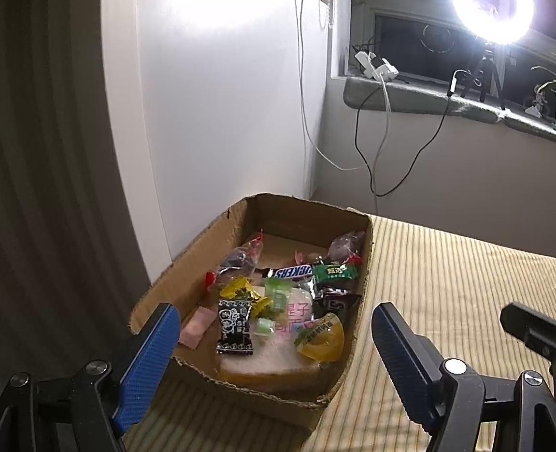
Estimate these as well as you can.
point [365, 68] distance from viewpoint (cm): 74.7
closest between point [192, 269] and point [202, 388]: point [202, 388]
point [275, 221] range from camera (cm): 41.1
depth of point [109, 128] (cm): 17.1
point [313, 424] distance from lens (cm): 17.7
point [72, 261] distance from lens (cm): 28.5
